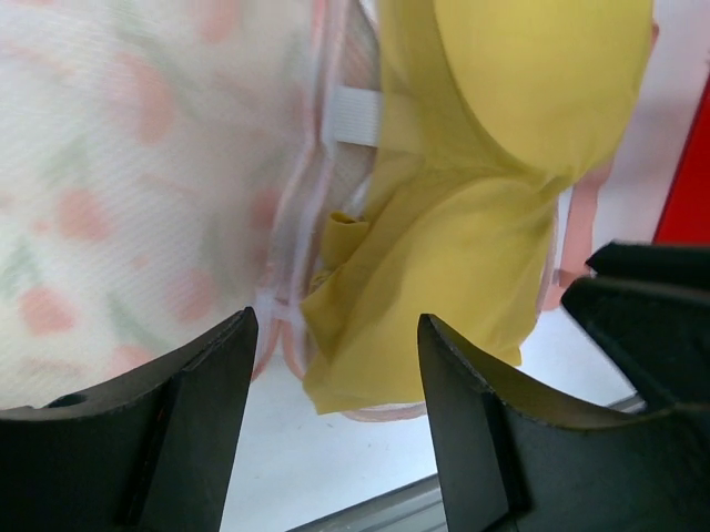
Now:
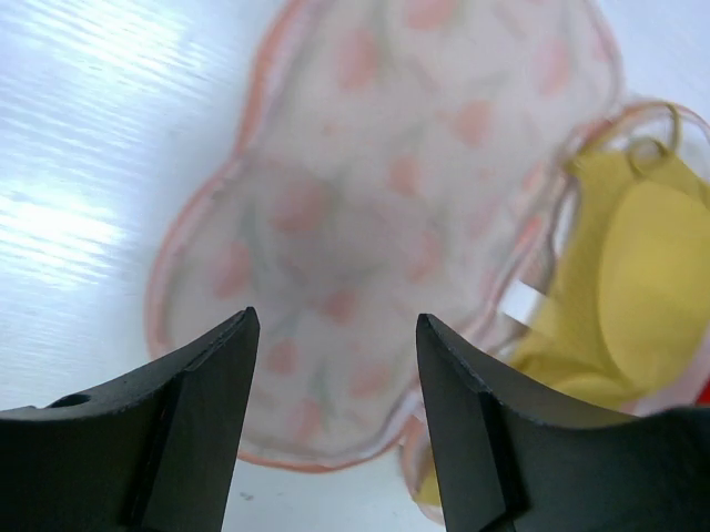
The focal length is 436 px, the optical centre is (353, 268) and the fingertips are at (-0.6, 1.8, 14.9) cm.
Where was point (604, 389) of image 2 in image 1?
[502, 193]
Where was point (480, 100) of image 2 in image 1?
out of view
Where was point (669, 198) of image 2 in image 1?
out of view
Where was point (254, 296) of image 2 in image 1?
out of view
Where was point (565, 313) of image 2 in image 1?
[420, 108]
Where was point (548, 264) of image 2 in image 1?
[371, 43]
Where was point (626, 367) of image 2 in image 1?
[530, 154]
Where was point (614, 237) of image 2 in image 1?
out of view
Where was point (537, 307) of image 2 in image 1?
[379, 115]
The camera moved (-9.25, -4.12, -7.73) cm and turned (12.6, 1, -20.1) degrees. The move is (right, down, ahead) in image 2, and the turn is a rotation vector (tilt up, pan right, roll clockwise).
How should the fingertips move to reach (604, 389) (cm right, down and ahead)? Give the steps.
Match in image 1: (502, 193)
Lens distortion: small
With the camera's turn undone = (502, 193) rotated by (-12.6, -1, 20.1) degrees = (494, 342)
Shift in x = 494 - 604 = -110 px
Pixels from centre = 494 - 353 = 141 px
Depth = (focal length * move right - pixels from centre * move ahead) / shift = (436 * (-9.25) - 141 * (-7.73)) / (-110) = (-4033 - (-1089.93)) / (-110) = -2943.07 / (-110) = 26.8 cm
Right of the camera ≈ 15.7 cm
Down from the camera ≈ 7.5 cm
Offset = (right, down, depth) - fingertips = (15.7, 7.5, 26.8) - (-0.6, 1.8, 14.9) = (16.3, 5.7, 11.9) cm
If I closed now, would that point be between the fingertips? no
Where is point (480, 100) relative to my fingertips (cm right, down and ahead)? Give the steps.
Match in image 1: out of view, so can't triangulate
Depth by eye ≈ 22.5 cm
Right of the camera = (x - centre x) * depth / focal length = (480 - 353) * 22.5 / 436 = 6.6 cm
Down from the camera = (y - centre y) * depth / focal length = (100 - 268) * 22.5 / 436 = -8.7 cm
Offset = (right, down, depth) - fingertips = (6.6, -8.7, 22.5) - (-0.6, 1.8, 14.9) = (7.2, -10.5, 7.6) cm
If I closed now, would that point be between the fingertips? no
